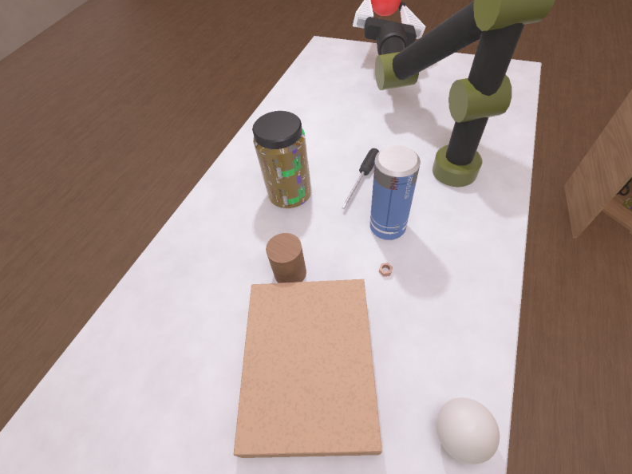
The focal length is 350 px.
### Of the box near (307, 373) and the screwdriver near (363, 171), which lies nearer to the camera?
The box is closer.

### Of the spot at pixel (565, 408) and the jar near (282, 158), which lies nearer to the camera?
The jar near (282, 158) is closer.

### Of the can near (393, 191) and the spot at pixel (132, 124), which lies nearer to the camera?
The can near (393, 191) is closer.

